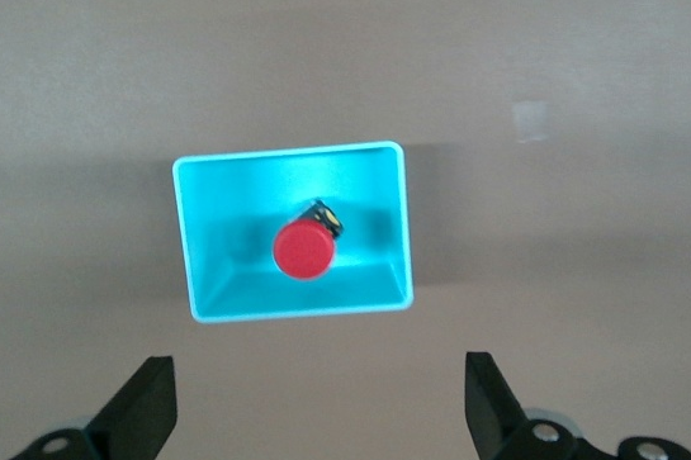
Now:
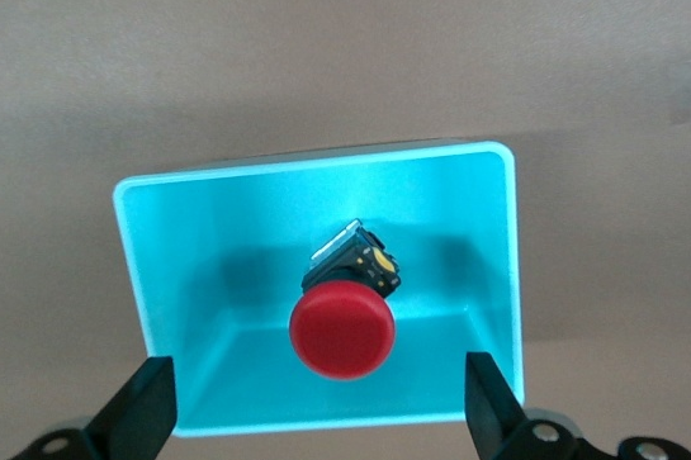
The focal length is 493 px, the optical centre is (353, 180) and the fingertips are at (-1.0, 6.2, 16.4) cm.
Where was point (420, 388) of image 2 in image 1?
[353, 295]
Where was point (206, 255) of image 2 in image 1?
[222, 216]
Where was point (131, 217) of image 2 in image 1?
[181, 183]
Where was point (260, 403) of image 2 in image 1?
[253, 304]
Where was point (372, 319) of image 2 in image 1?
[321, 243]
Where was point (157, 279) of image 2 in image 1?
[194, 225]
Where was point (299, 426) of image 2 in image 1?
[277, 314]
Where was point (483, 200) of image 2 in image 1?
[391, 181]
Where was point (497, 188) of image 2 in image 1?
[394, 171]
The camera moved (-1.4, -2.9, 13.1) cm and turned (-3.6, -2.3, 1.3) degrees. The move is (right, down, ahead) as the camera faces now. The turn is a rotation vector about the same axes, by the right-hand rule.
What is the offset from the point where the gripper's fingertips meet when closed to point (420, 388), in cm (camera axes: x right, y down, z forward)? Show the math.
In image 1: (353, 295)
Lens distortion: small
Without the rotation = (353, 295) rotated by (3.6, 2.3, -1.3) degrees = (375, 263)
Parallax in y = 263 - 388 = -125 px
Pixels from centre = 263 - 180 = 83 px
Depth = (focal length × move down - pixels from centre × move ahead) / parallax = (493 × (-2.9) - 83 × 13.1) / (-125) = (-1429.7 - 1087.3) / (-125) = -2517 / (-125) = 20.1 cm
Right of the camera = (x - centre x) × depth / focal length = (420 - 353) × 20.1 / 493 = 2.7 cm
Down from the camera = (y - centre y) × depth / focal length = (388 - 180) × 20.1 / 493 = 8.5 cm
From the fingertips = (right, down, depth) - fingertips = (2.7, 8.5, 20.1) - (-1.0, 6.2, 16.4) = (3.7, 2.3, 3.7) cm
Between the fingers? no
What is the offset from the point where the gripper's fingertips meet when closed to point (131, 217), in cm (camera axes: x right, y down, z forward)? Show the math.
In image 1: (181, 183)
Lens distortion: small
Without the rotation = (181, 183) rotated by (3.6, 2.3, -1.3) degrees = (202, 156)
Parallax in x = 202 - 131 = 71 px
Pixels from centre = 202 - 353 = -151 px
Depth = (focal length × move right - pixels from centre × move ahead) / parallax = (493 × (-1.4) - (-151) × 13.1) / 71 = (-690.2 - (-1978.1)) / 71 = 1287.9 / 71 = 18.1 cm
Right of the camera = (x - centre x) × depth / focal length = (131 - 353) × 18.1 / 493 = -8.2 cm
Down from the camera = (y - centre y) × depth / focal length = (217 - 180) × 18.1 / 493 = 1.4 cm
From the fingertips = (right, down, depth) - fingertips = (-8.2, 1.4, 18.1) - (-1.0, 6.2, 16.4) = (-7.2, -4.8, 1.7) cm
Between the fingers? no
